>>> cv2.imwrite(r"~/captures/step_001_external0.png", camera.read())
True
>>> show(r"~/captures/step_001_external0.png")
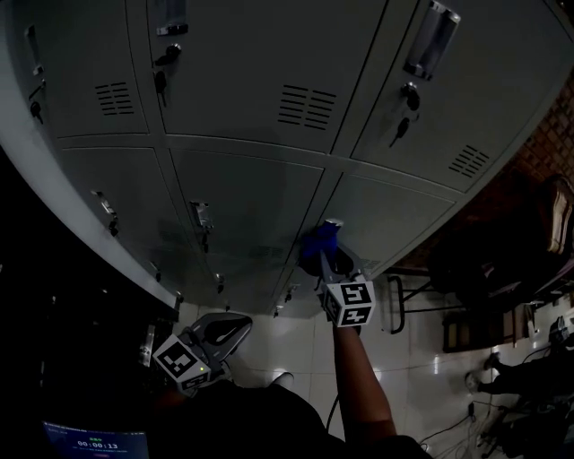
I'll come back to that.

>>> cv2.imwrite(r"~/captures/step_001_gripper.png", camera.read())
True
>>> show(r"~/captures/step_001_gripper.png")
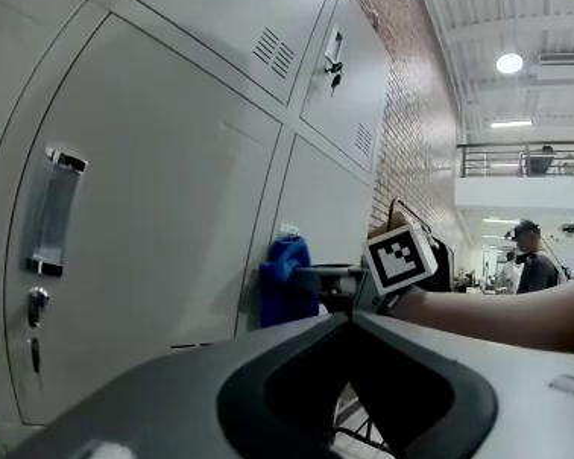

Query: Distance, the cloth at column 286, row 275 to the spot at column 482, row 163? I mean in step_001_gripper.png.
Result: Approx. 583.2 centimetres
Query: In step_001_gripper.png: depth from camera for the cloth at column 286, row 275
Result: Approx. 30.3 centimetres
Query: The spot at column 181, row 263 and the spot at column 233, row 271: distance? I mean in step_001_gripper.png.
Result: Approx. 6.8 centimetres
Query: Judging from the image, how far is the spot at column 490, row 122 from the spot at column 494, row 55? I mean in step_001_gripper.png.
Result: Approx. 171.0 centimetres
